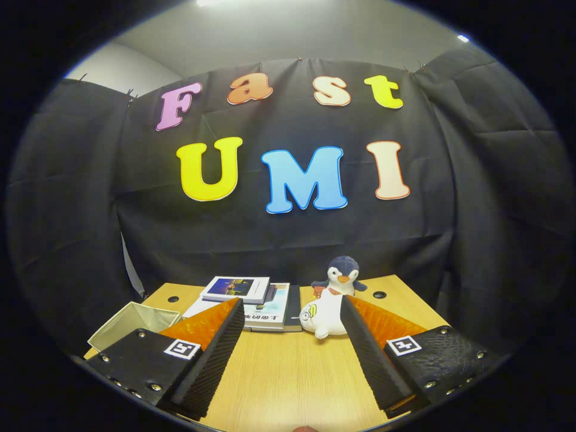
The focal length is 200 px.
the depth at the surface at column 234, row 89?
Answer:
77.9 centimeters.
the depth at the plush penguin at pixel column 332, row 300?
Answer:
50.5 centimeters.
the depth at the surface at column 302, row 230?
Answer:
84.6 centimeters.
